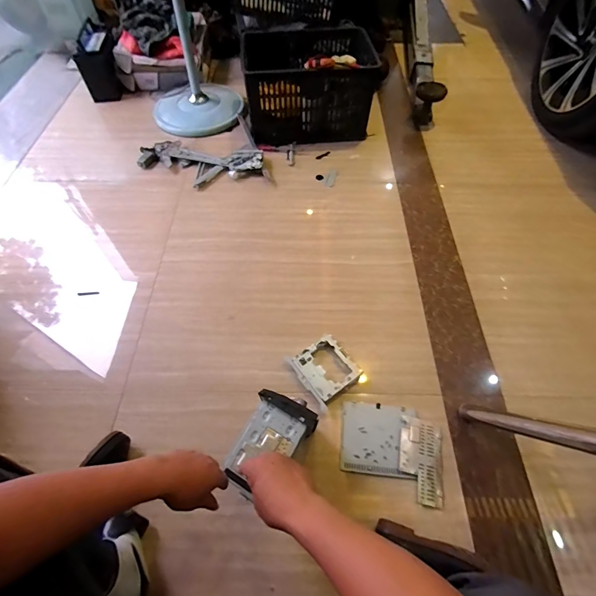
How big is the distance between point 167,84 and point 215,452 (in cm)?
183.3

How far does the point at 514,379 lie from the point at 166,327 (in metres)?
0.955

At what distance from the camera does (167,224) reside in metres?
1.215

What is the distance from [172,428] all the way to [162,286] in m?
0.434

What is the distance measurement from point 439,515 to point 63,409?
91.4cm

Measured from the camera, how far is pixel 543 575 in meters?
0.700

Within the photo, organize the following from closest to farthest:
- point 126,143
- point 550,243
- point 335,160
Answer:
point 550,243 → point 335,160 → point 126,143

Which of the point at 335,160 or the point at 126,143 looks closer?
the point at 335,160

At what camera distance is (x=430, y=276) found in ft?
3.569

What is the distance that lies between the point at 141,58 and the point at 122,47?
0.709 feet

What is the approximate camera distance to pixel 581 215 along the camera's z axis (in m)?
1.215

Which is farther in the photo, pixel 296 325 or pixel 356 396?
pixel 296 325

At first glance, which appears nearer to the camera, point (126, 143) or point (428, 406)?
point (428, 406)

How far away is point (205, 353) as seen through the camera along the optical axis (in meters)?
0.945

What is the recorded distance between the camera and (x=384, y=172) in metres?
1.366

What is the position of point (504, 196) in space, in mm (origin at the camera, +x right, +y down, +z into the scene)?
(760, -374, 1285)

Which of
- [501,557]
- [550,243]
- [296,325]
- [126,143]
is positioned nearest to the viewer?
[501,557]

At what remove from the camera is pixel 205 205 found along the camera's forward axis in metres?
1.292

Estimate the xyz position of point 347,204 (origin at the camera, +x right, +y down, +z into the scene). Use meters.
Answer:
(0.181, -0.346, 1.289)

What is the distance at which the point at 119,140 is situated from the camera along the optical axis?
1.591 metres

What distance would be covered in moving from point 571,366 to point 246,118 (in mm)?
1527

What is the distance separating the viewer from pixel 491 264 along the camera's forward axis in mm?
1134

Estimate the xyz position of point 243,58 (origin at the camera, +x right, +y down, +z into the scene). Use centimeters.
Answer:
(-22.8, -99.4, 145.3)
